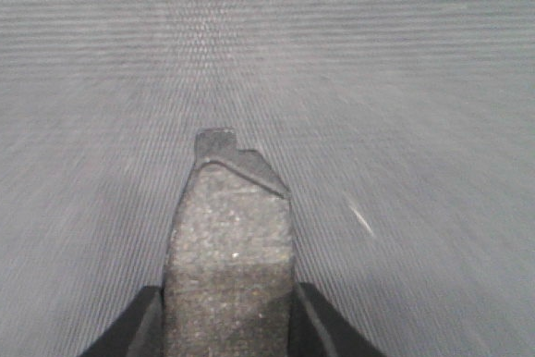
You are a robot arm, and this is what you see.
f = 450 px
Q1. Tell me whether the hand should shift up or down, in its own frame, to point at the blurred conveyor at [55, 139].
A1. up

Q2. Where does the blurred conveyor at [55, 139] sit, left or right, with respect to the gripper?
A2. left

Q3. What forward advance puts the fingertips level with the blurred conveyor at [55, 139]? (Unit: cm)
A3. 5.2

